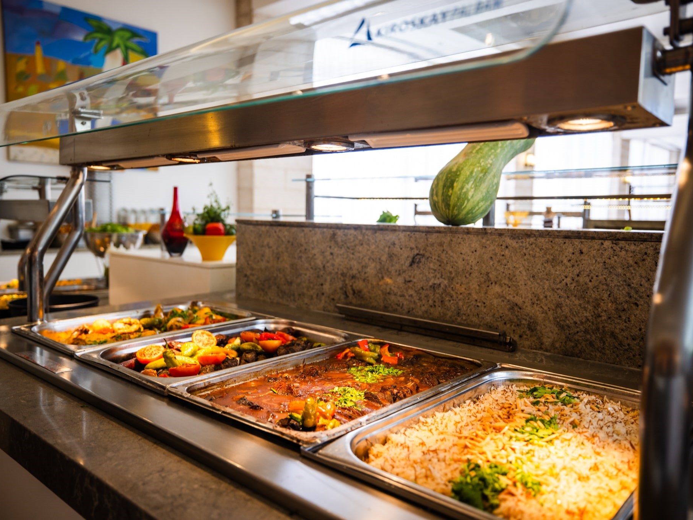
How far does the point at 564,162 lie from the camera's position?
30.8ft

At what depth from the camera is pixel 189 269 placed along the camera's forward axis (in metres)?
2.50

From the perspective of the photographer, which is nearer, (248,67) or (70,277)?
(248,67)

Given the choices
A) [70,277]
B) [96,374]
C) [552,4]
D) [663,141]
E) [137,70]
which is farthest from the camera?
[663,141]

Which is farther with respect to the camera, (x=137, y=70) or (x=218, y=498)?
(x=137, y=70)

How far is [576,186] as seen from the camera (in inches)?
403

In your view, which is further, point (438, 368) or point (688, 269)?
point (438, 368)

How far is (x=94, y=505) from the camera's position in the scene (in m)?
0.80

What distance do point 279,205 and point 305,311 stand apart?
16.7 feet

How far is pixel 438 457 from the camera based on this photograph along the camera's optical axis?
84 cm

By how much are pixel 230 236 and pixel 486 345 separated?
143 centimetres

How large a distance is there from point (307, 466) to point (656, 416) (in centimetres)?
48

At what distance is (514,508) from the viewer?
699 millimetres

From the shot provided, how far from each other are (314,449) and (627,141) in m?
11.2

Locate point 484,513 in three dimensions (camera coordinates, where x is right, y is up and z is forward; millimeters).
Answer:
(166, -305, 654)

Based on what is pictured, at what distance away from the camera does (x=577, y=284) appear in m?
1.40

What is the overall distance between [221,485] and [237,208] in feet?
20.5

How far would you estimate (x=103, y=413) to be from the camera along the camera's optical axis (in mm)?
1044

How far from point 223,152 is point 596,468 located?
896 mm

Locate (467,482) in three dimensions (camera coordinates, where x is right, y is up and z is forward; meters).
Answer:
(0.16, -0.30, 0.74)

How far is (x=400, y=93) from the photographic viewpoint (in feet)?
2.58

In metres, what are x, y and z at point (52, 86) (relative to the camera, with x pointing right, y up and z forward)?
(-2.70, 1.59, 4.94)

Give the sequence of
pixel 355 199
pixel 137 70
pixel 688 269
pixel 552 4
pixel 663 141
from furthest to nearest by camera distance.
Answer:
pixel 663 141 > pixel 355 199 > pixel 137 70 > pixel 552 4 > pixel 688 269
